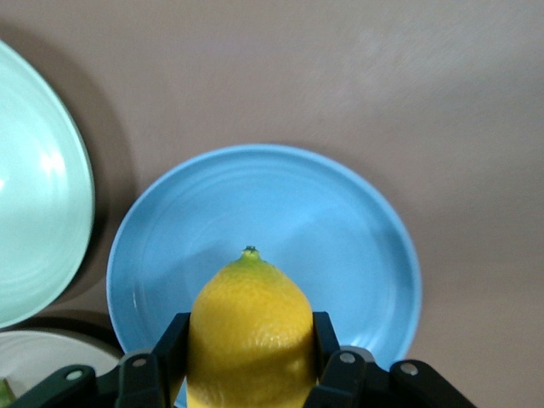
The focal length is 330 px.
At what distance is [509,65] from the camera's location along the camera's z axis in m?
0.201

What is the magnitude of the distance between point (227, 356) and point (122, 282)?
0.415ft

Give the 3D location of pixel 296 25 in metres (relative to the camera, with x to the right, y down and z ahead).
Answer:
(0.014, -0.110, 0.200)

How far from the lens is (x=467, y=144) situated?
21.2 centimetres

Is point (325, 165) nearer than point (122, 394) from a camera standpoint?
No

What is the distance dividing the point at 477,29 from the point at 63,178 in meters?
0.273

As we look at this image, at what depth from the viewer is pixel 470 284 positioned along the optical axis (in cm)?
23.3

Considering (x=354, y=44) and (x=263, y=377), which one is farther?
(x=354, y=44)

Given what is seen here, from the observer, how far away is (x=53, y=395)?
0.095 metres

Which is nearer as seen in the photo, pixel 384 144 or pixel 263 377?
pixel 263 377

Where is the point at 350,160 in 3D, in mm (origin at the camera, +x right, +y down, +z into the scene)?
(50, -30, 216)

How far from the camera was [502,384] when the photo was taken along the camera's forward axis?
250 millimetres

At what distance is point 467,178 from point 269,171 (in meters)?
0.132

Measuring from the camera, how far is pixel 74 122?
8.54 inches

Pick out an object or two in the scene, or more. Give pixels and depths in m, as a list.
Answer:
- lemon [249, 327]: 0.128 m
- blue plate [340, 220]: 0.210 m

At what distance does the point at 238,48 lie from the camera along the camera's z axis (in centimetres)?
20.4

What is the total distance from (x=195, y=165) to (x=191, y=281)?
0.085 metres

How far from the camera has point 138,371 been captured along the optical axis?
10.7cm
